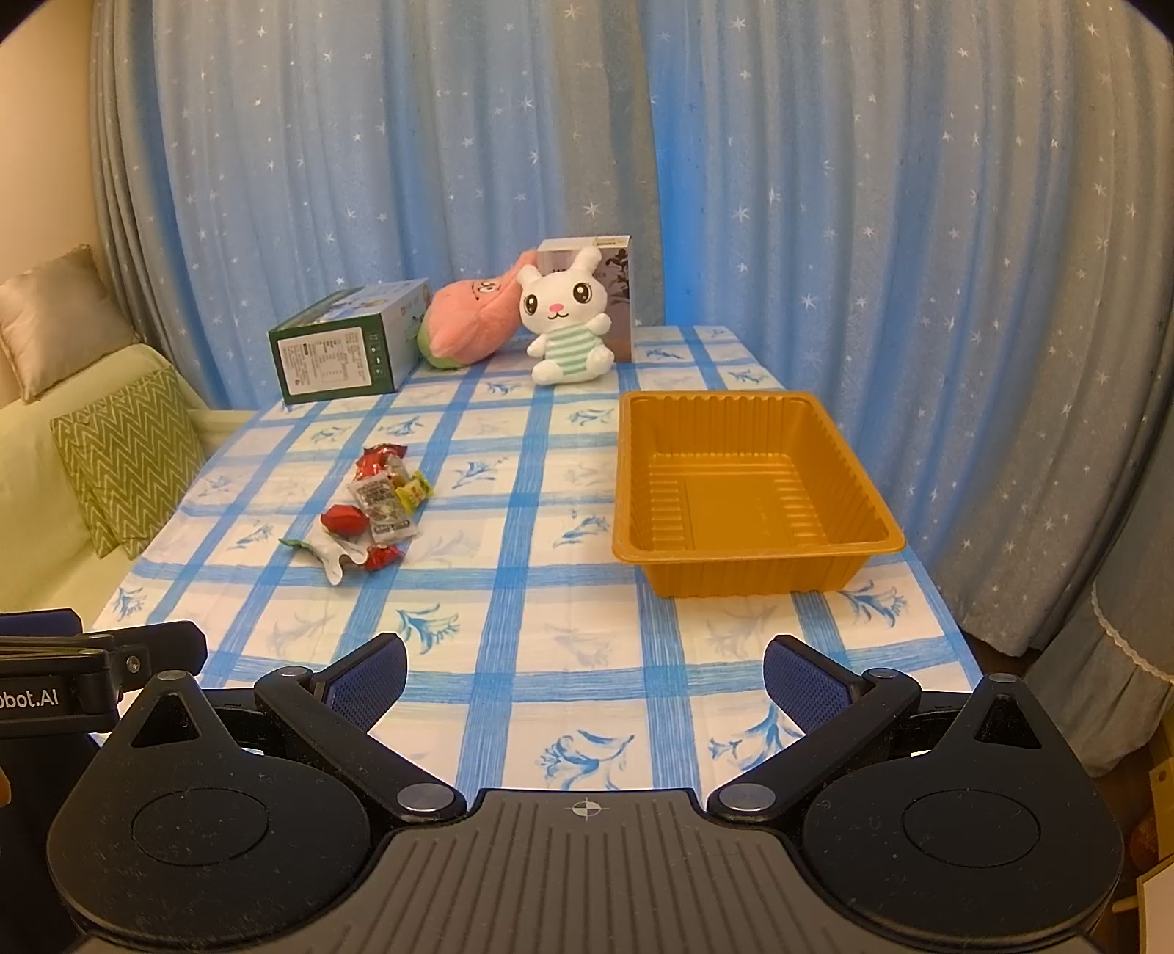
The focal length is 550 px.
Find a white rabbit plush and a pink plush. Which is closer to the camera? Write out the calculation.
White rabbit plush: pixel (560, 306), depth ≈ 71.5 cm
Pink plush: pixel (470, 319), depth ≈ 80.0 cm
Comparison: 71.5 < 80.0
Answer: white rabbit plush
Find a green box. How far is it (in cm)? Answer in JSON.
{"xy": [352, 346], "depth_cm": 75.4}
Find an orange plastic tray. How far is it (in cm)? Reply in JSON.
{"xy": [739, 492], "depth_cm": 54.1}
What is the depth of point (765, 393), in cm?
57.5
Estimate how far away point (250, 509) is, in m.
0.565
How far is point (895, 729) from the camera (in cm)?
7.2
